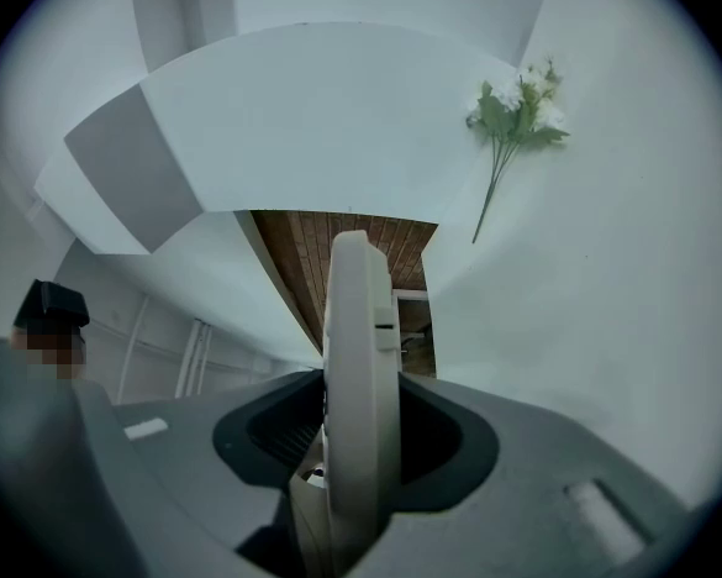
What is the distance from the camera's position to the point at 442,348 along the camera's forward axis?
0.433 m

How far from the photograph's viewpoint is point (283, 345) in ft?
7.945

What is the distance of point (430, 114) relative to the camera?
232mm

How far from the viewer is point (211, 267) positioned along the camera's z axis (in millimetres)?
786

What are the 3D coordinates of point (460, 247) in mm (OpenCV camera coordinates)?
(222, -91, 378)

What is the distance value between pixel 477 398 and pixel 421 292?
1.192m

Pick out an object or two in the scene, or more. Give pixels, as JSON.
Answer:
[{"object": "flower sprig", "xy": [512, 113]}]

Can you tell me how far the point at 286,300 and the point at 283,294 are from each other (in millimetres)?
87

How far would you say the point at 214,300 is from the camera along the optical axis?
46.35 inches

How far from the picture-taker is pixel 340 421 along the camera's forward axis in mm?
71

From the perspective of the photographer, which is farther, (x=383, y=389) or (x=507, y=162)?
(x=507, y=162)

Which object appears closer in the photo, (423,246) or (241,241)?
(241,241)

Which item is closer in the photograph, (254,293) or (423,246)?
(423,246)

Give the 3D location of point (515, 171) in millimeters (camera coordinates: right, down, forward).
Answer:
(238, -179, 205)

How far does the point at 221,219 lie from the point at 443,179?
67.9 centimetres

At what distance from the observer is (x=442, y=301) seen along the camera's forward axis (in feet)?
1.490

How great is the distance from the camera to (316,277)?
1.125 m

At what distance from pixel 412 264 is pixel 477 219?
26.46 inches
